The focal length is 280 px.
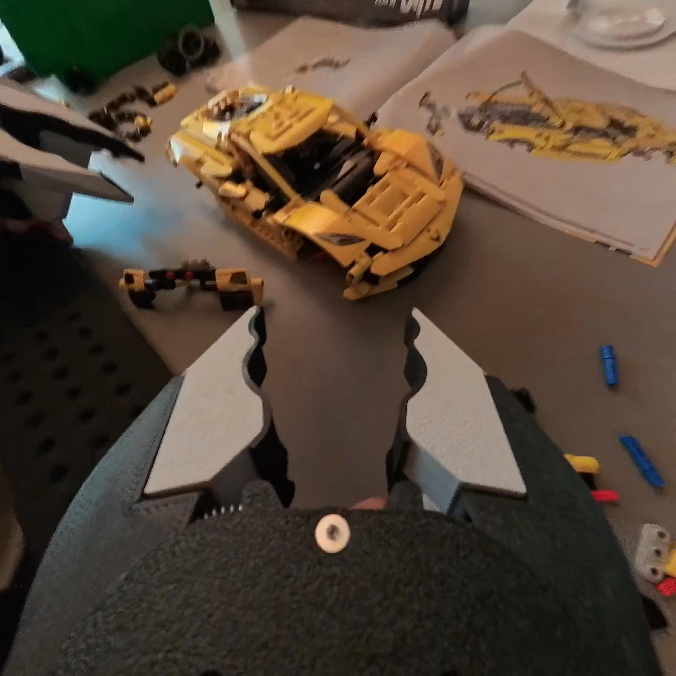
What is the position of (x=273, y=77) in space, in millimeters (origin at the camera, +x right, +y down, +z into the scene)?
(-82, -330, 360)

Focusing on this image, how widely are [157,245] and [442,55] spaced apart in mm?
354

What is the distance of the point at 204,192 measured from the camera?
0.289 meters

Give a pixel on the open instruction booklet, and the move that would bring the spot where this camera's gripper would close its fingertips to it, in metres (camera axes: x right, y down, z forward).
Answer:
[570, 128], offset (0.204, -0.168, 0.095)

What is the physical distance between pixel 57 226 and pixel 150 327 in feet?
0.512

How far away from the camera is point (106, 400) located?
0.606ft

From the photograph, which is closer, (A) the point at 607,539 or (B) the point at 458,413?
(A) the point at 607,539

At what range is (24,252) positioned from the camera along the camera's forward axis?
0.264 meters

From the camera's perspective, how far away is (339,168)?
8.30 inches

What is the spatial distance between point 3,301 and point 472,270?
375 mm

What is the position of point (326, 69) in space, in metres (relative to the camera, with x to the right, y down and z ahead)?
(-0.014, -0.327, 0.346)

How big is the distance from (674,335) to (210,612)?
0.833ft

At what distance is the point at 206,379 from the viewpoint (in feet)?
0.291

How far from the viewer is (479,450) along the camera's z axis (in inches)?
2.66

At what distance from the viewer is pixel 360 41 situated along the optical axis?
1.185ft

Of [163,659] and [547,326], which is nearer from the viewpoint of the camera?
[163,659]

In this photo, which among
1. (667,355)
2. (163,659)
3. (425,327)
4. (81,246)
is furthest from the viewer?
(81,246)

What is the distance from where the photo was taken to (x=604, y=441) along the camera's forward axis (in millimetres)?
150
